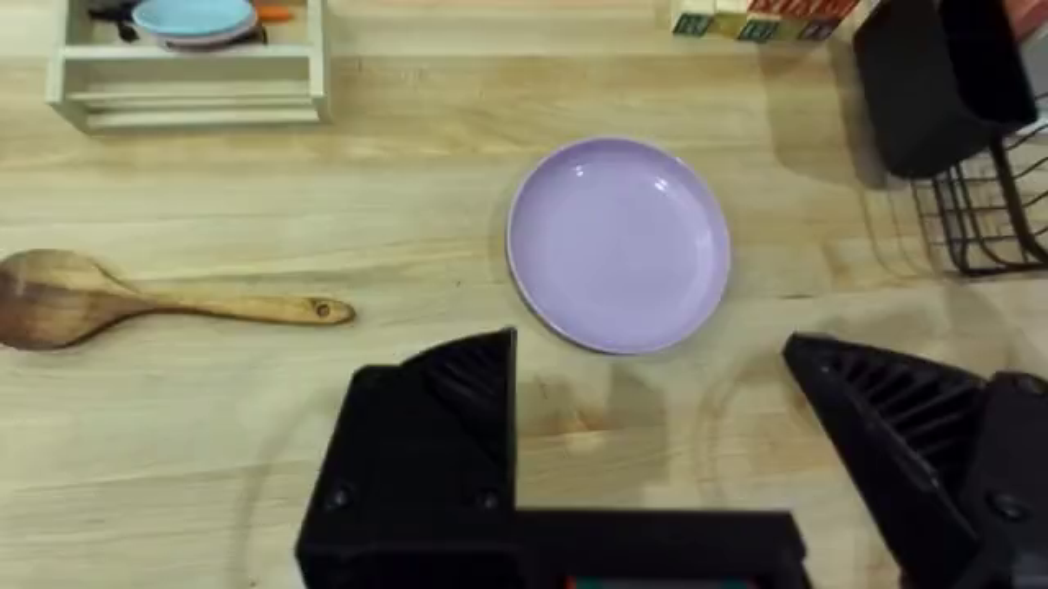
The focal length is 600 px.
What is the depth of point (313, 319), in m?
0.43
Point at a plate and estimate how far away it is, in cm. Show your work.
Location: (619, 242)
Edge pixels: (506, 246), (729, 246)
Size in the image = 729 - 506 = 223 px
True size ≈ 17.7 cm
Distance from the camera = focal length · true size / size in the image = 600 · 17.7 / 223 = 47.6 cm
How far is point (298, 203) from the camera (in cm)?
45.8
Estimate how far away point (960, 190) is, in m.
0.54
